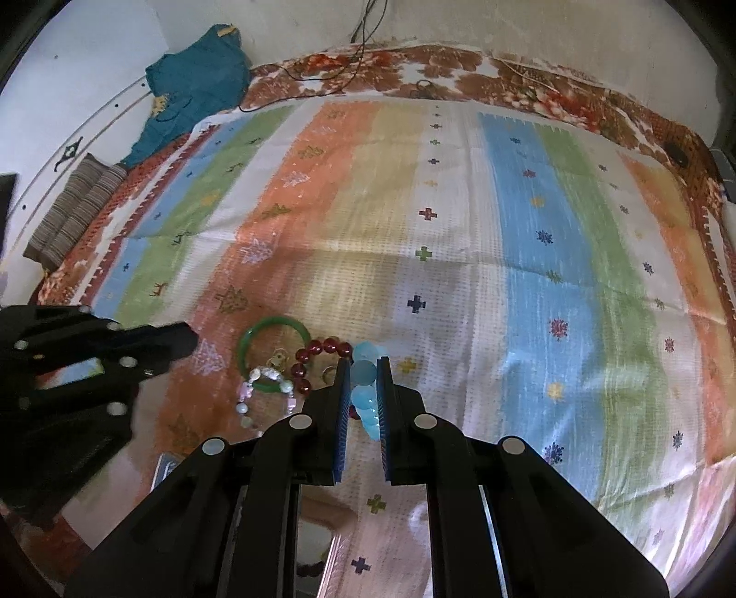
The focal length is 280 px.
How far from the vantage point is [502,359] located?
0.218m

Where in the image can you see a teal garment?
(198, 77)

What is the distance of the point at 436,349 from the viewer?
0.231 meters

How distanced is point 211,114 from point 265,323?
0.712 m

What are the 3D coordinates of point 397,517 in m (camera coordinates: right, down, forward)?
(0.022, 0.160, 0.163)

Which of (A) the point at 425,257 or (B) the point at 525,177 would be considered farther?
(B) the point at 525,177

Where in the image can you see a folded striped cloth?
[74, 212]

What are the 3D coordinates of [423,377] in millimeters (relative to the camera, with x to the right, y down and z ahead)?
(45, 62, 221)

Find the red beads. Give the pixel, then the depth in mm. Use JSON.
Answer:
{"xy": [317, 347], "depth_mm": 236}

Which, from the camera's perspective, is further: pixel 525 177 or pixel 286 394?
pixel 525 177

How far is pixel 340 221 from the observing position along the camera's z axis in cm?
31.5

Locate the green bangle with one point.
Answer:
(272, 326)

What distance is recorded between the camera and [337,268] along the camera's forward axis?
0.926 feet

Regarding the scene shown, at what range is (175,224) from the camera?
0.363 meters

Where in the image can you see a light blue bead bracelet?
(363, 373)

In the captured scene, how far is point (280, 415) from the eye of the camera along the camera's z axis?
22.1cm

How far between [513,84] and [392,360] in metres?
0.709

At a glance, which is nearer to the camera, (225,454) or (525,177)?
(225,454)

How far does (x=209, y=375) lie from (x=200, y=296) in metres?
0.098

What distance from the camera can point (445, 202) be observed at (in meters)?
0.310

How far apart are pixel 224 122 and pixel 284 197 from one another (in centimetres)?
46.5

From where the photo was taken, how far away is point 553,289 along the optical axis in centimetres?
24.2

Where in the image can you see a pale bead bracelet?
(264,382)
